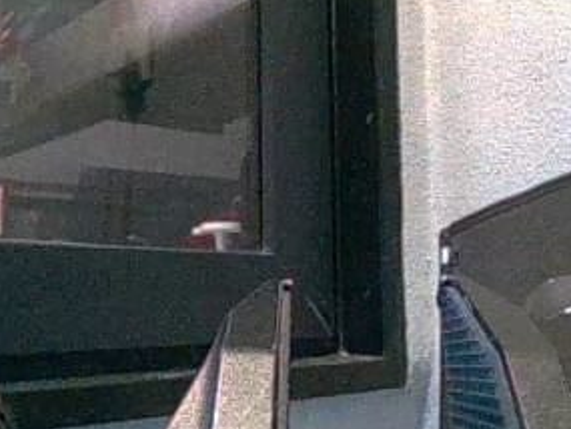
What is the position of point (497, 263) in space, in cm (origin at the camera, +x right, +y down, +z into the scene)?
(11.1, 2.5, 42.5)

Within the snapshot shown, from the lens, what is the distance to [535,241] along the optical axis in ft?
1.339

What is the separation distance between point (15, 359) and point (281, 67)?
0.978 ft

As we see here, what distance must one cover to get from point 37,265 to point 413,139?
1.068 feet

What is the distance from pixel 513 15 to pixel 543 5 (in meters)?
0.025

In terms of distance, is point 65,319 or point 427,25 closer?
point 65,319

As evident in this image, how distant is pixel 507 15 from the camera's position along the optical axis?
23.81 inches

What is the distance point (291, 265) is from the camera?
610 mm

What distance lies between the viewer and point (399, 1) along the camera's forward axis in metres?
0.661

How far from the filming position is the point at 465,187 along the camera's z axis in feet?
2.058

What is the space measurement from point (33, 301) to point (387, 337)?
285 mm

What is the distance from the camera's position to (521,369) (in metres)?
0.085

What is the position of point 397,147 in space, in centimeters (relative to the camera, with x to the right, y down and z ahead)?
(8.9, -5.3, 64.2)

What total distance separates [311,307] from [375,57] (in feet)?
0.660

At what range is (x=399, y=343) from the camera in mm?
640

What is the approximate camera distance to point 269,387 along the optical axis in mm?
83

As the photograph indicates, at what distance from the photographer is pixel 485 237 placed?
0.431 m

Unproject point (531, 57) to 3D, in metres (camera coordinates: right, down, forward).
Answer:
(0.179, -0.114, 0.586)

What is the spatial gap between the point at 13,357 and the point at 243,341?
1.268ft
